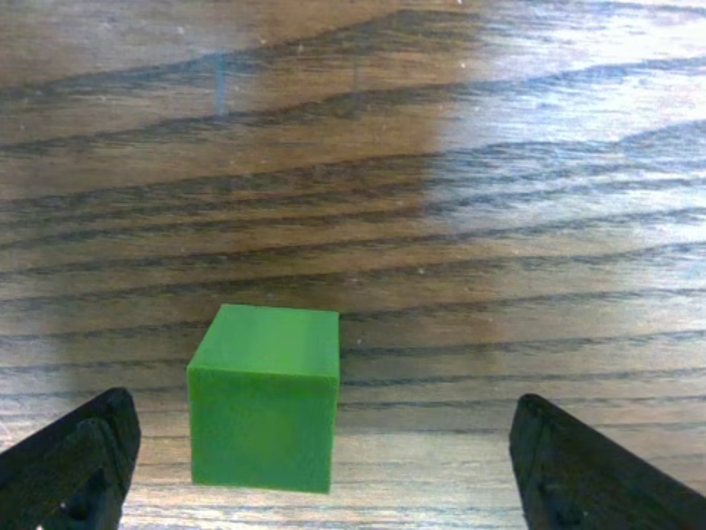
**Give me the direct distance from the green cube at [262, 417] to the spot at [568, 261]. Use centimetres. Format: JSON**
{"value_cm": 7.0}

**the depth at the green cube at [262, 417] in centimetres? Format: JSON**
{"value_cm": 8.3}

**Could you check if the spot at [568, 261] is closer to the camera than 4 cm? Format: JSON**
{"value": false}

